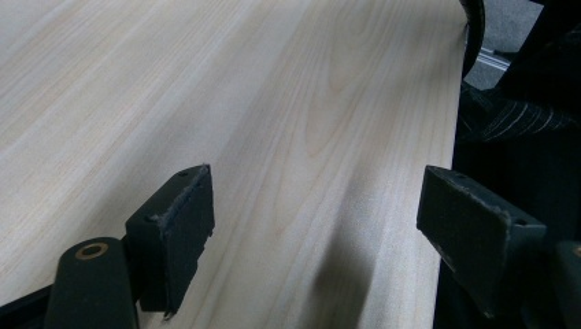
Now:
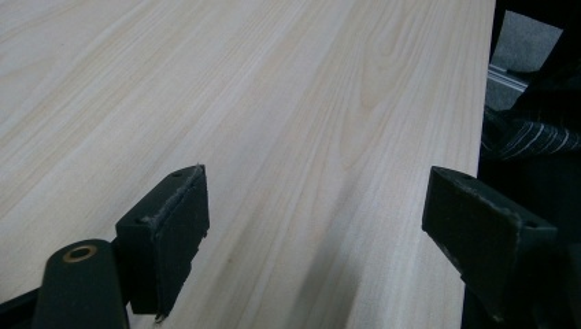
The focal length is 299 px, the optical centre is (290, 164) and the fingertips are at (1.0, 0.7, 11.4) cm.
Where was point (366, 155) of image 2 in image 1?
[334, 141]
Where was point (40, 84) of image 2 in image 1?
out of view
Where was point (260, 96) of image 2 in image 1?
[219, 81]
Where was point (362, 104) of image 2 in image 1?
[330, 86]
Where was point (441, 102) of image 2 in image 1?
[416, 81]
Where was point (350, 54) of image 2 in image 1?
[317, 33]
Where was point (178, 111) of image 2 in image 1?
[129, 101]
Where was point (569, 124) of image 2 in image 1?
[554, 103]
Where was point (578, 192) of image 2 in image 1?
[562, 172]
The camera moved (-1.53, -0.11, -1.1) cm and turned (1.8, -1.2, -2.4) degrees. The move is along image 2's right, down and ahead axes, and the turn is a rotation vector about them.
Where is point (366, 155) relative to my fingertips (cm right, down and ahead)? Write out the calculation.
Same point in image 1: (334, 141)
Lens distortion: small
Corrected for the turn = (334, 141) rotated by (-1.8, 1.2, 2.4) degrees = (341, 152)
Parallax in x = 341 − 366 = -25 px
Pixels from centre = 341 − 290 = 51 px
Depth = (focal length × move right − pixels from centre × move ahead) / parallax = (299 × (-1.53) − 51 × (-1.1)) / (-25) = (-457.47 − (-56.1)) / (-25) = -401.37 / (-25) = 16.1 cm
Right of the camera = (x − centre x) × depth / focal length = (366 − 290) × 16.1 / 299 = 4.1 cm
Down from the camera = (y − centre y) × depth / focal length = (155 − 164) × 16.1 / 299 = -0.5 cm
From the fingertips = (right, down, depth) − fingertips = (4.1, -0.5, 16.1) − (1.0, 0.7, 11.4) = (3.1, -1.2, 4.7) cm
If I closed now, would that point be between the fingertips? no
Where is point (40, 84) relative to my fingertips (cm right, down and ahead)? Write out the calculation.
Same point in image 1: out of view, so can't triangulate
Depth ≈ 15.3 cm
Right of the camera ≈ -13.0 cm
Down from the camera ≈ -4.2 cm
From the fingertips = (right, down, depth) − fingertips = (-13.0, -4.2, 15.3) − (1.0, 0.7, 11.4) = (-14.0, -4.9, 3.9) cm
If I closed now, would that point be between the fingertips? no
